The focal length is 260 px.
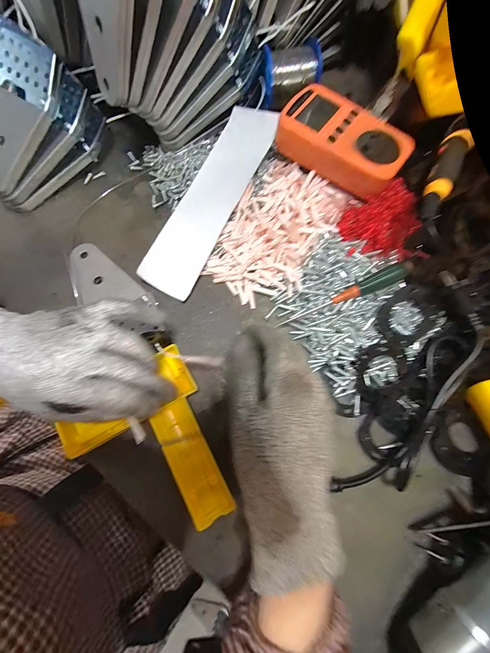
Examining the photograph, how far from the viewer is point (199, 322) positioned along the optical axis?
27.4cm

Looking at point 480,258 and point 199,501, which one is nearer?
point 199,501

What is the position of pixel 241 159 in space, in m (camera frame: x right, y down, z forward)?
(-0.004, -0.183, 0.287)

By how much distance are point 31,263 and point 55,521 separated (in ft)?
0.937

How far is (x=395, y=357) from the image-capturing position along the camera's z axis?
25.9 centimetres

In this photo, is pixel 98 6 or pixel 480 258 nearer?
pixel 98 6

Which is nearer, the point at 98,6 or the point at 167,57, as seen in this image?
the point at 98,6

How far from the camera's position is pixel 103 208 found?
301mm

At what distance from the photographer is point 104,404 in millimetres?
173

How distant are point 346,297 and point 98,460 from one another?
0.272 m

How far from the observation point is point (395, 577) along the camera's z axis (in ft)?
0.744

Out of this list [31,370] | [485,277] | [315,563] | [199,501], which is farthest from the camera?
[485,277]

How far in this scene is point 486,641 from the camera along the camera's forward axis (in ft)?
0.579

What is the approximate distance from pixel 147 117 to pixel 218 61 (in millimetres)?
87

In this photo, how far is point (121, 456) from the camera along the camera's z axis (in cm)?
23.7

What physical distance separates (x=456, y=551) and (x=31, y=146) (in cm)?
51.7

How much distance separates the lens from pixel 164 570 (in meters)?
0.364

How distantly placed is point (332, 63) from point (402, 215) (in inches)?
10.31

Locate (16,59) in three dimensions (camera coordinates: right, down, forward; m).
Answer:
(-0.203, -0.237, 0.233)

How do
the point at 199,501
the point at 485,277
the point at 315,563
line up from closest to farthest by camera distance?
the point at 315,563 < the point at 199,501 < the point at 485,277

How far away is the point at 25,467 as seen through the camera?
1.129ft

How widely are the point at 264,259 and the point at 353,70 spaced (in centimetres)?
31.9

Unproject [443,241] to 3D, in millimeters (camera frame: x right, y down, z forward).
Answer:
(194, -83, 258)
